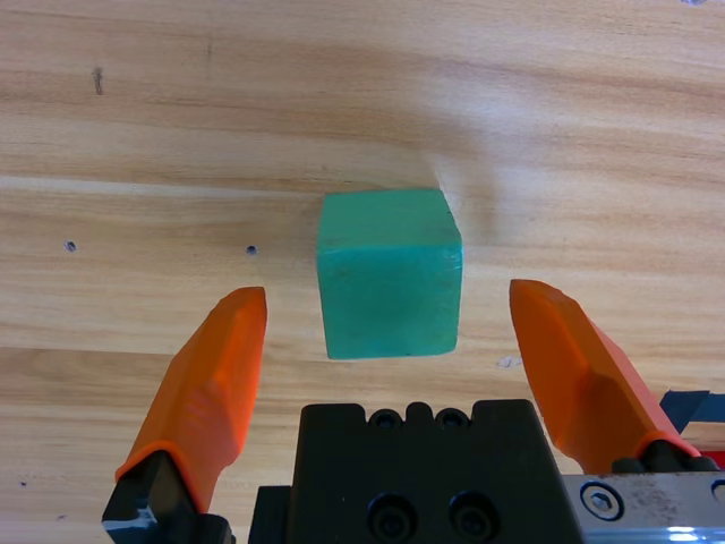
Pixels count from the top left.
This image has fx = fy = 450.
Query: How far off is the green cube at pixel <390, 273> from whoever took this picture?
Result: 12.3 centimeters.
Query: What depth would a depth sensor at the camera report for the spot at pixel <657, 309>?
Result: 18.2 centimeters.
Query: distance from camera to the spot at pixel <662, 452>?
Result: 7.9 centimeters.
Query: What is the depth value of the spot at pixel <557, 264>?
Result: 17.0 centimeters.
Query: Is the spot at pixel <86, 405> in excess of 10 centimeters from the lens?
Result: Yes.
